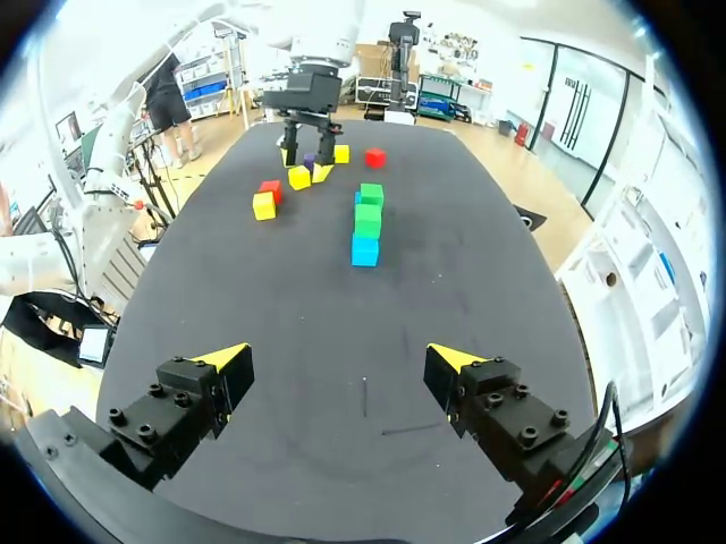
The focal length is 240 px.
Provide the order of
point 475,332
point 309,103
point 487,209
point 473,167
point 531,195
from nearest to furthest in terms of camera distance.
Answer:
point 475,332
point 309,103
point 487,209
point 473,167
point 531,195

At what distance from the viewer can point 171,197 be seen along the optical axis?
5.534ft

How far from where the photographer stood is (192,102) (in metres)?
2.971

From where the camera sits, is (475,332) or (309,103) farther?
(309,103)

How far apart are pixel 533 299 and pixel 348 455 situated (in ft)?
1.045

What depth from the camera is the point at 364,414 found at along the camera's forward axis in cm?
19.1

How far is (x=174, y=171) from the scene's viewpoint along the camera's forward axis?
79.95 inches

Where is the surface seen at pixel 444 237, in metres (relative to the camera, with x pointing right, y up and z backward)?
(0.147, 0.040, -0.343)

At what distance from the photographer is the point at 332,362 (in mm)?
224

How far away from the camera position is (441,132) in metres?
0.667

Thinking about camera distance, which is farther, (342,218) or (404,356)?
(342,218)

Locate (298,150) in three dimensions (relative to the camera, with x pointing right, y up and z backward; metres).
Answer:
(-0.114, 0.270, -0.517)

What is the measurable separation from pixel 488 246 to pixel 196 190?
0.558 metres

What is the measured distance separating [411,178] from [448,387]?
439 millimetres

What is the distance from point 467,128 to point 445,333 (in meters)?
4.269

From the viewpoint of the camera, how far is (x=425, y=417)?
18.7 centimetres

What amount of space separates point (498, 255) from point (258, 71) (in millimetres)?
4515

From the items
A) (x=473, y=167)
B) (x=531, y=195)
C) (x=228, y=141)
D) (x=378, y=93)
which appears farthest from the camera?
(x=378, y=93)

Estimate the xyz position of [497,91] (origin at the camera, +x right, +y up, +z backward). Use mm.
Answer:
(2960, 3410, -3085)

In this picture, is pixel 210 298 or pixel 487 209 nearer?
pixel 210 298

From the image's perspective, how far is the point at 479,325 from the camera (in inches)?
9.86

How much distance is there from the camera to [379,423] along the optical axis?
0.608 ft

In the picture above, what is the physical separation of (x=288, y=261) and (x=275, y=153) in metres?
0.344
